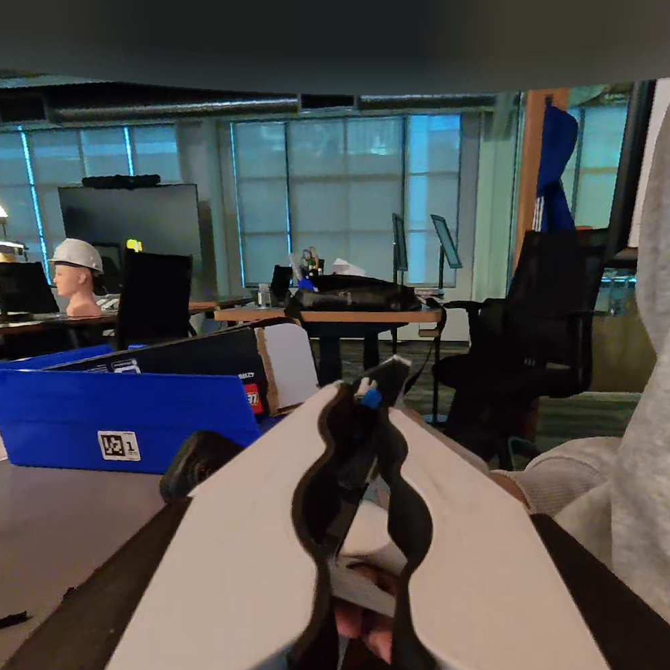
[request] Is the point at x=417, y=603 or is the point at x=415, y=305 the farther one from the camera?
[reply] The point at x=415, y=305
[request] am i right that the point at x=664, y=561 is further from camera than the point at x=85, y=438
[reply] No
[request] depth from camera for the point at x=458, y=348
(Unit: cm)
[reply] 483 cm
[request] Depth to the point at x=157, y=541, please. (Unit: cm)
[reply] 8 cm
